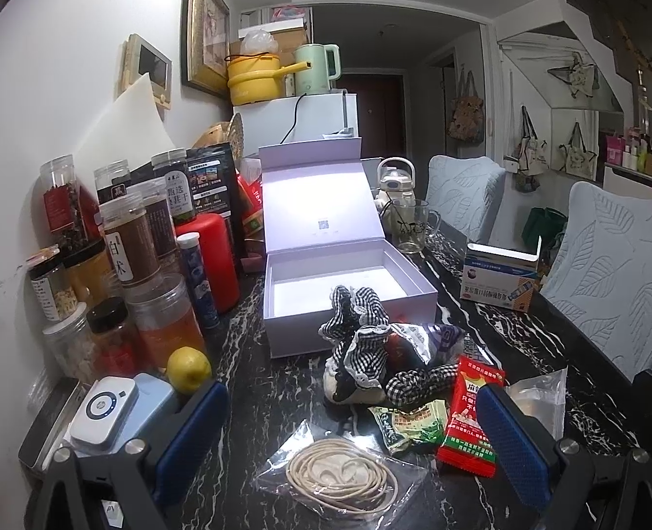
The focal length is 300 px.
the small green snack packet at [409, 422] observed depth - 24.1cm.
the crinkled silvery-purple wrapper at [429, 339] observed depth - 28.9cm.
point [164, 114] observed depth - 66.8cm.
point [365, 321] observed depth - 28.7cm.
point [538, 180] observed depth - 185.9cm.
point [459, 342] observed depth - 30.8cm.
